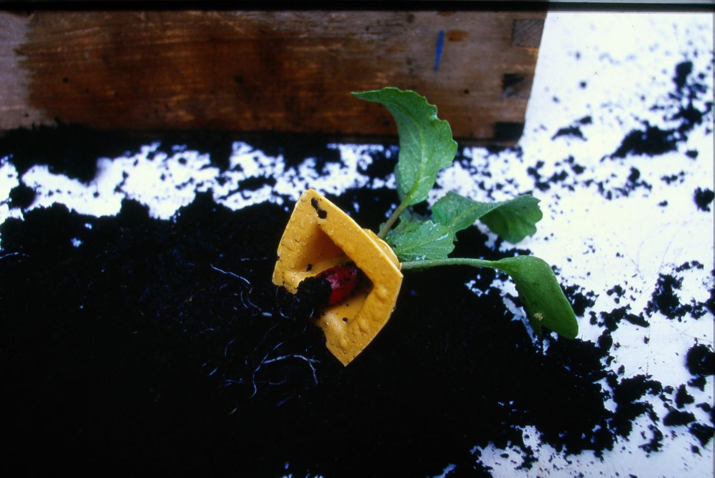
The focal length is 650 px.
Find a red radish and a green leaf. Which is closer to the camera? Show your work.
Red radish: pixel (339, 281), depth ≈ 24.2 cm
Green leaf: pixel (415, 140), depth ≈ 28.1 cm
Depths: 24.2 < 28.1
Closer: red radish
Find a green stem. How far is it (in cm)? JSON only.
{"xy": [448, 263], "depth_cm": 25.2}
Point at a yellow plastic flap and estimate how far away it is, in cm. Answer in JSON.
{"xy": [327, 250], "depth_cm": 25.7}
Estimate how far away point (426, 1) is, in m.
0.30
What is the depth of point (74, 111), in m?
0.33
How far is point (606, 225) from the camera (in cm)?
31.8
